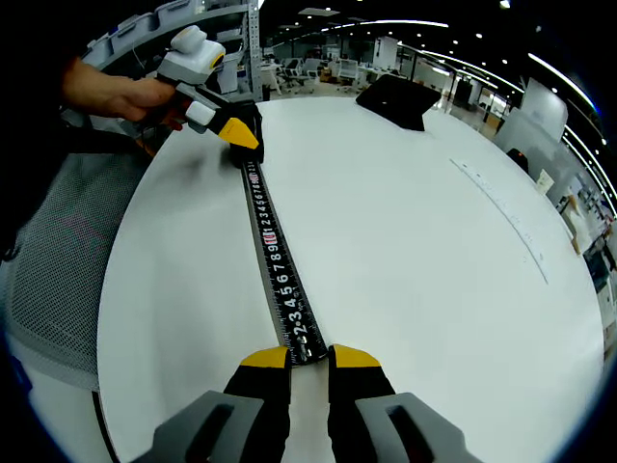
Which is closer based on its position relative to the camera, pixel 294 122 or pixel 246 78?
pixel 294 122

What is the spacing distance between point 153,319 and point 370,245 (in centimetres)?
20.3

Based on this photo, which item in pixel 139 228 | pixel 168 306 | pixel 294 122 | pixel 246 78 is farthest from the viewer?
pixel 246 78

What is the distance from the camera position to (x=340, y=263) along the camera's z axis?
166mm

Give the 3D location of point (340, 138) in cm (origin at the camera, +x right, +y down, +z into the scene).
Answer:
(5.1, -17.9, 30.6)

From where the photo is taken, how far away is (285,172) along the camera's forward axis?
9.46 inches

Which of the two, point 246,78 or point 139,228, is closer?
point 139,228

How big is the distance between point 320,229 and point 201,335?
0.445ft

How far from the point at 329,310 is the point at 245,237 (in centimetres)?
9.8

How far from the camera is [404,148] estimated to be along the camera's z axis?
30.5 centimetres

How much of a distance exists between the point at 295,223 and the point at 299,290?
7.4 centimetres

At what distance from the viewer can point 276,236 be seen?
171 mm

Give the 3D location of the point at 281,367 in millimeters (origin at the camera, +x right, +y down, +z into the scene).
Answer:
(-13, 54, 79)

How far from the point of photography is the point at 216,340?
125mm

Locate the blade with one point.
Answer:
(275, 251)

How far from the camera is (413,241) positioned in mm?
182

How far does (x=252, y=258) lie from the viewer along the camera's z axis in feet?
0.549

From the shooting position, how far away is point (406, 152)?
0.294 meters
